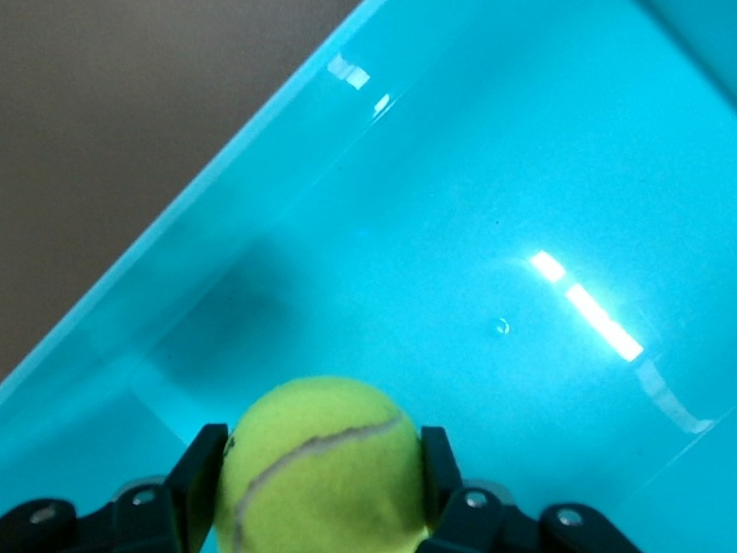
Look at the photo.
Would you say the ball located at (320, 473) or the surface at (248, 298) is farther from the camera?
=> The surface at (248, 298)
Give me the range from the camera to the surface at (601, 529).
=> 0.103 meters
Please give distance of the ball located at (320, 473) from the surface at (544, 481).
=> 0.171 meters
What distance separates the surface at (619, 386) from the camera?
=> 0.249 meters
